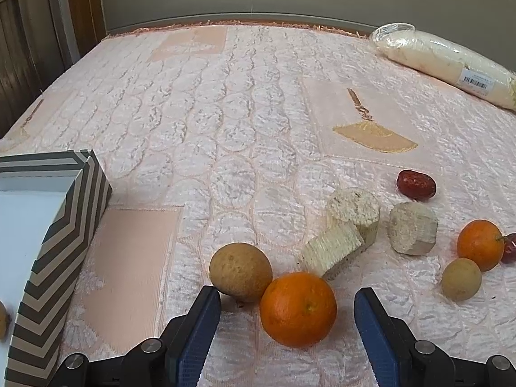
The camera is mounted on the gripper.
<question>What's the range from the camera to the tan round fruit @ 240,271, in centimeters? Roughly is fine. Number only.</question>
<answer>11</answer>
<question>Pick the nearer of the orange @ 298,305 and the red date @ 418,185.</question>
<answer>orange</answer>
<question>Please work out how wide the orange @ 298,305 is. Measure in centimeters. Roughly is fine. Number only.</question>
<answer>3</answer>
